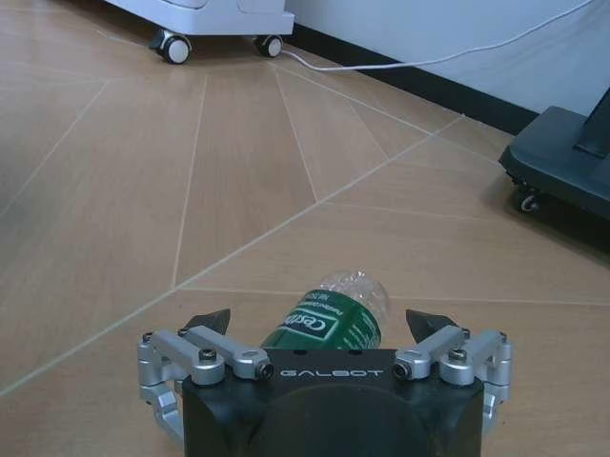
**Question:** Report the depth value at pixel (315, 232).
A. 182 millimetres B. 87 millimetres C. 382 millimetres
**Answer:** C.

**Question:** How much distance lies between pixel (73, 284) and the green label seen at (333, 319), point to point?
A. 189 millimetres B. 300 millimetres
**Answer:** A.

**Question:** closer one? pixel (73, 284) / the green label seen at (333, 319)
A. the green label seen at (333, 319) B. pixel (73, 284)
**Answer:** A.

**Question:** Work out how far pixel (557, 281) is from the camera's viewpoint.
A. 412 millimetres B. 677 millimetres
**Answer:** A.

**Question:** Would you say pixel (276, 167) lies more than 400 millimetres from where the camera is?
A. No B. Yes
**Answer:** B.

